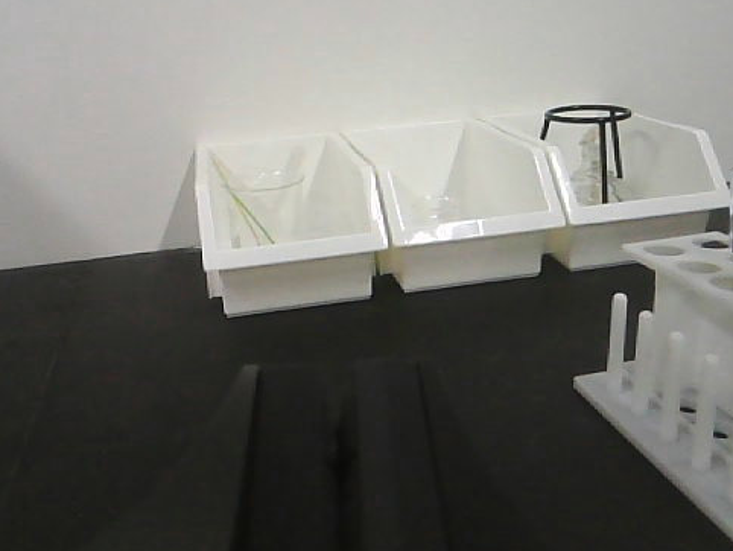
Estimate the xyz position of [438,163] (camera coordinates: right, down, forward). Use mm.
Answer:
(82, -127, 852)

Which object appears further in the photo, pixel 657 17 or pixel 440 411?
pixel 657 17

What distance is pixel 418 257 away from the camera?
65.7 cm

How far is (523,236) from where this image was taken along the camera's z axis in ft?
2.199

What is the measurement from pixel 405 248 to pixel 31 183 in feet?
1.352

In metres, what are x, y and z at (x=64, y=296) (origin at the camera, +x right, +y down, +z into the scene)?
(-0.288, 0.020, 0.711)

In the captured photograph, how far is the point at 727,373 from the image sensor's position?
0.417 meters

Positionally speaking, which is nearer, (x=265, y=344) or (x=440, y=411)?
(x=440, y=411)

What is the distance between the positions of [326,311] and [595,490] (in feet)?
0.955

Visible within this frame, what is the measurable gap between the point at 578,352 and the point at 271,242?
0.289m

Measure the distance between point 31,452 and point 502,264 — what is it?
41.1 centimetres

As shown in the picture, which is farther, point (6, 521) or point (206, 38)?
point (206, 38)

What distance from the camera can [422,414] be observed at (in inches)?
3.89

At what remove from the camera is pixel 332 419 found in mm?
100

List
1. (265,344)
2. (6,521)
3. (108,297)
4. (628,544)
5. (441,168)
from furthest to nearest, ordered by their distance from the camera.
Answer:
(441,168)
(108,297)
(265,344)
(6,521)
(628,544)

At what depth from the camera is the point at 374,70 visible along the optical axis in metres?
0.809

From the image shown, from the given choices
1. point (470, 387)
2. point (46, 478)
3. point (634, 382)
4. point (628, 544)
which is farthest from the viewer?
point (470, 387)

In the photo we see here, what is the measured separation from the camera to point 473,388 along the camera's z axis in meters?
0.520

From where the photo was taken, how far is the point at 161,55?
754 millimetres

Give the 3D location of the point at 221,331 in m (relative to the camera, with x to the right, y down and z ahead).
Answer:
(-0.121, 0.046, 0.624)

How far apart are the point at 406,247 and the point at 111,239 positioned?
357mm

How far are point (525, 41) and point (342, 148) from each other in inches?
10.03

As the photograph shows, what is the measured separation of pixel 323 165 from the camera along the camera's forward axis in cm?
79.6
